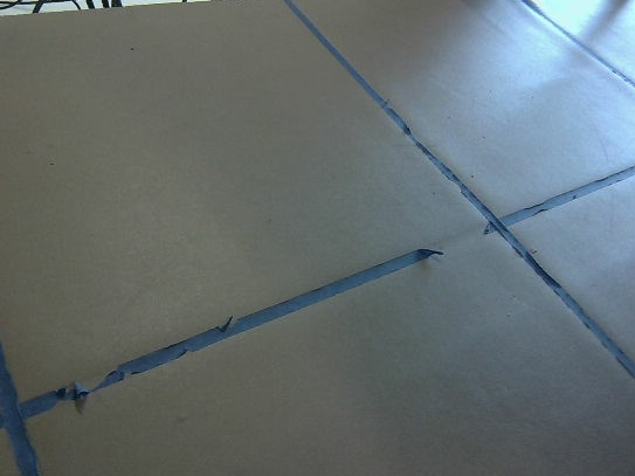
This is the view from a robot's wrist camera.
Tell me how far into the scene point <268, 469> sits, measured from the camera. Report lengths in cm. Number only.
30.4

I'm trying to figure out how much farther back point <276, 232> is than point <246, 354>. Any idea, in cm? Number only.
7.6

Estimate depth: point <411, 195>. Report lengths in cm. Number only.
49.0

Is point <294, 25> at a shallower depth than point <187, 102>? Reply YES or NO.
NO.

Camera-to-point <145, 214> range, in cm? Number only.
40.5

